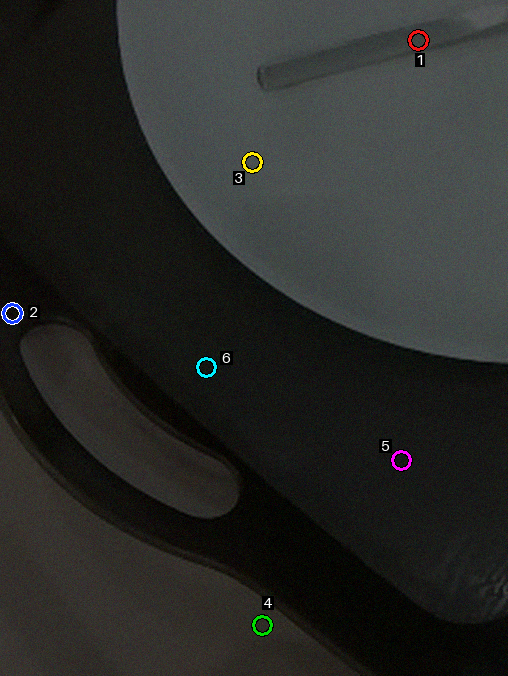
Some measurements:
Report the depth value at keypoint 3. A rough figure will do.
24 centimetres.
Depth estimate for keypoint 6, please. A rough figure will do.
26 centimetres.
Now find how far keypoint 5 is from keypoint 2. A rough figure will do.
13 centimetres.
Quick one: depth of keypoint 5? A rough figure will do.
24 centimetres.
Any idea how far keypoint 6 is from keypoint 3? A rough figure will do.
6 centimetres.
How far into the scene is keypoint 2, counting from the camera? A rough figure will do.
27 centimetres.
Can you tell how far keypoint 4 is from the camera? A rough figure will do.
25 centimetres.
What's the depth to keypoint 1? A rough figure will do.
24 centimetres.
